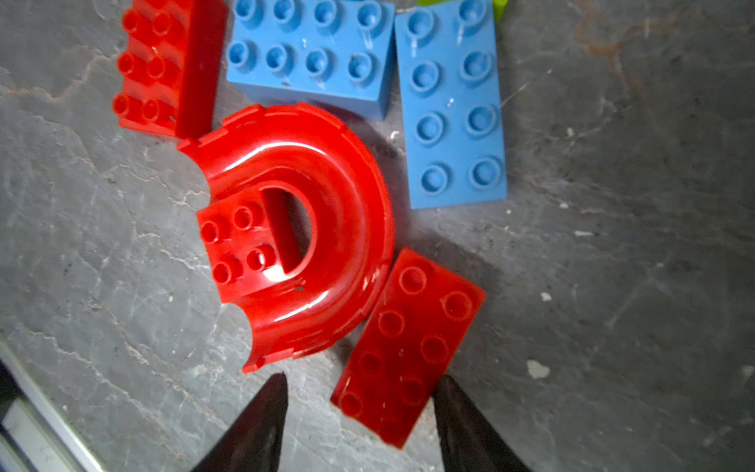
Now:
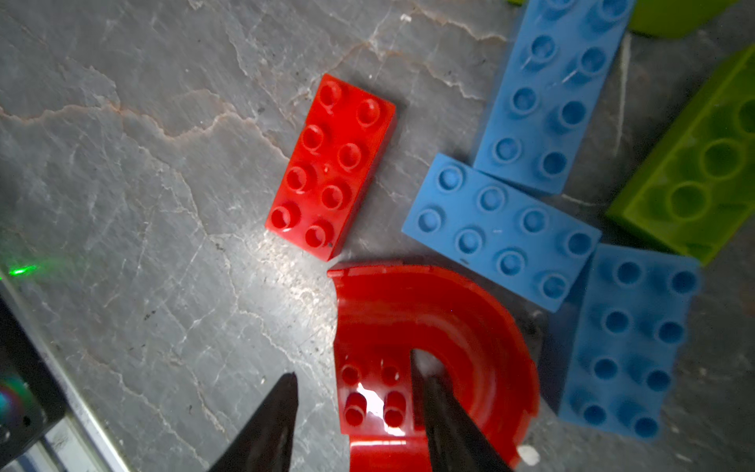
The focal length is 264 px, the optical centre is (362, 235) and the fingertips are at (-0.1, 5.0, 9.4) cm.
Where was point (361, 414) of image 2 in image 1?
[227, 268]
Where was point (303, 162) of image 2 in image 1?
[133, 50]
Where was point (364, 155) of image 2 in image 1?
[179, 22]
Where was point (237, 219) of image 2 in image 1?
[121, 149]
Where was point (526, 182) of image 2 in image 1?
out of view
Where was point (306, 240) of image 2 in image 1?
[144, 116]
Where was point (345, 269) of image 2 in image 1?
[194, 140]
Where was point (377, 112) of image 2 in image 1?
out of view
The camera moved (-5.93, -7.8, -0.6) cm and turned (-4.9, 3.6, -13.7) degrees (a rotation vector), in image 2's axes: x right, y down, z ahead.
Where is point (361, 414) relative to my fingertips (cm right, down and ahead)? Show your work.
Match in image 1: (227, 268)
Lens distortion: small
With the camera's turn undone = (227, 268) rotated by (4.9, -3.6, 13.7) degrees = (204, 210)
Disparity in y = 210 - 414 = -204 px
Pixels from centre = 210 - 235 = -25 px
Depth = (focal length · move down - pixels from centre · move ahead) / disparity = (264 · (-7.8) - (-25) · (-0.6)) / (-204) = (-2059.2 - 15) / (-204) = -2074.2 / (-204) = 10.2 cm
Right of the camera ≈ 0.0 cm
Down from the camera ≈ 6.5 cm
From the fingertips = (right, down, depth) - fingertips = (0.0, 6.5, 10.2) - (-0.1, 5.0, 9.4) = (0.1, 1.5, 0.8) cm
Between the fingers? maybe
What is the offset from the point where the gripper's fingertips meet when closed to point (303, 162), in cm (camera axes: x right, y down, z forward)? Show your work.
Match in image 1: (133, 50)
Lens distortion: small
With the camera's turn undone = (133, 50) rotated by (4.9, -3.6, 13.7) degrees = (144, -58)
Disparity in y = -58 - 162 = -220 px
Pixels from centre = -58 - 235 = -293 px
Depth = (focal length · move down - pixels from centre · move ahead) / disparity = (264 · (-7.8) - (-293) · (-0.6)) / (-220) = (-2059.2 - 175.8) / (-220) = -2235 / (-220) = 10.2 cm
Right of the camera ≈ -2.3 cm
Down from the camera ≈ -2.6 cm
From the fingertips = (right, down, depth) - fingertips = (-2.3, -2.6, 10.2) - (-0.1, 5.0, 9.4) = (-2.2, -7.6, 0.8) cm
Between the fingers? no
